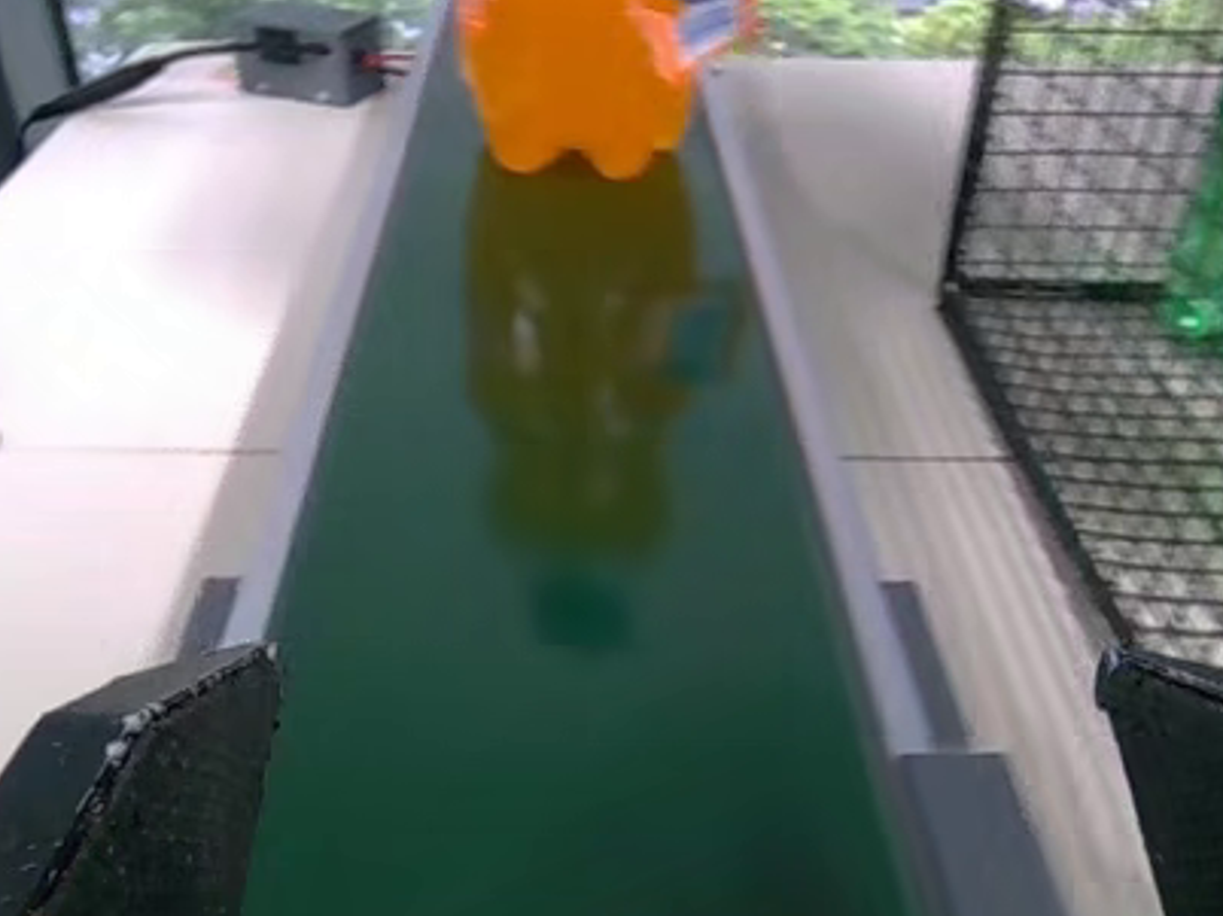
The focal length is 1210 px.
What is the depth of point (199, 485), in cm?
32.1
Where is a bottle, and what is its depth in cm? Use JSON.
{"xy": [573, 13], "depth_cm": 29.6}
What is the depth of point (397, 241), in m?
0.27
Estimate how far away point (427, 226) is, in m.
0.28
